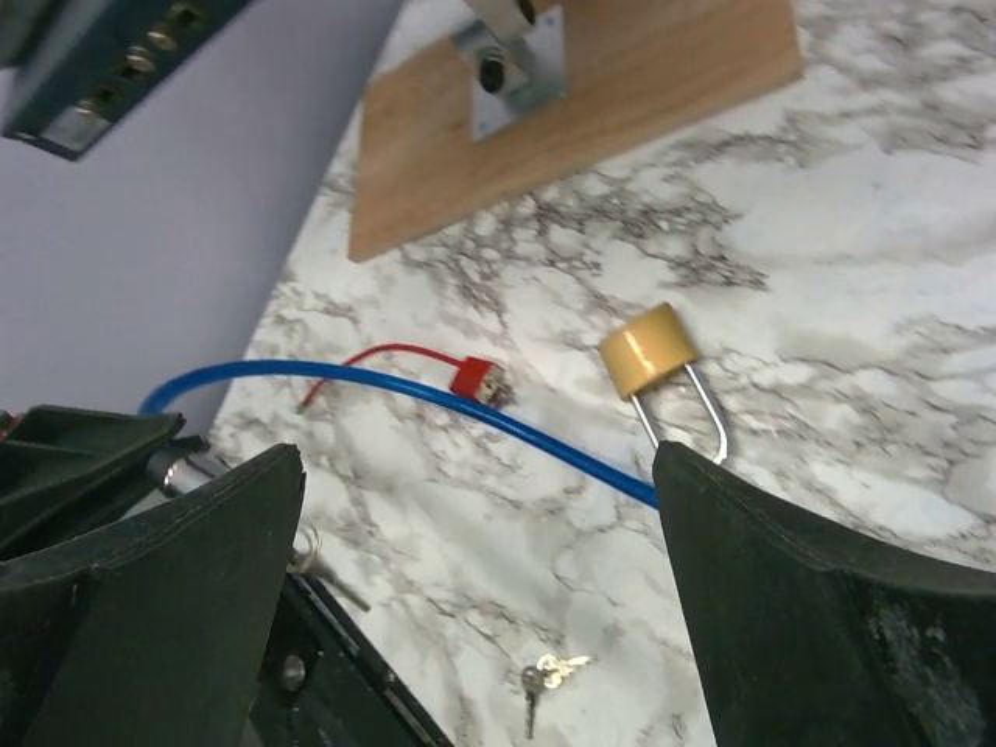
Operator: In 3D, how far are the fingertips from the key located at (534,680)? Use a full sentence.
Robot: The gap from the gripper tips to the key located at (534,680) is around 31.9 cm.
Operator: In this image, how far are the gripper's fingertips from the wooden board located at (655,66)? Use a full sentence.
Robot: The distance from the fingertips to the wooden board is 41.3 cm.
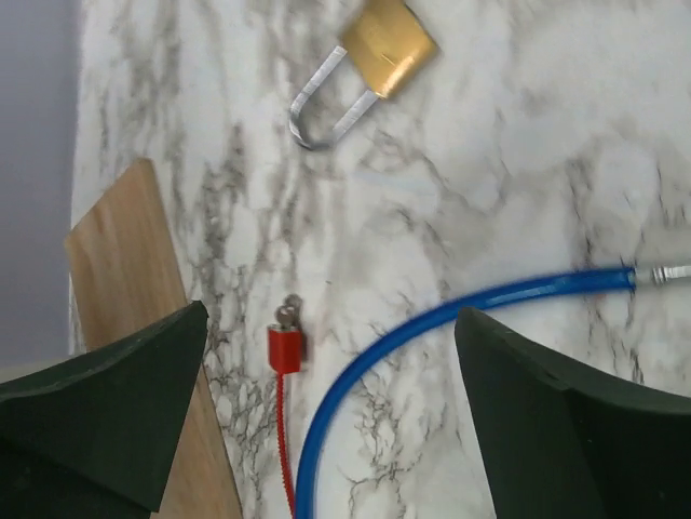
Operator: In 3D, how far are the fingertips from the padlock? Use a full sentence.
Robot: The gap from the gripper tips to the padlock is around 18.8 cm.
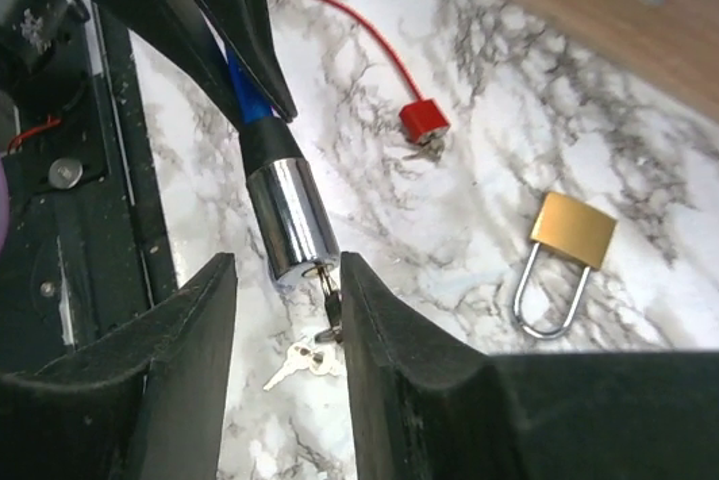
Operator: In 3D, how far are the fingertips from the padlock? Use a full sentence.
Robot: The gap from the gripper tips to the padlock is around 33.6 cm.
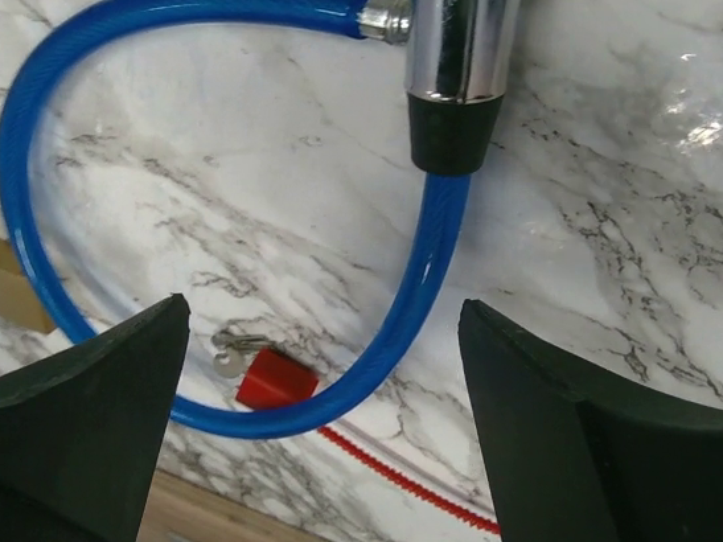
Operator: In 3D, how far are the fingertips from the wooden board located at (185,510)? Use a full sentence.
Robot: The gap from the gripper tips to the wooden board is around 30.0 cm.
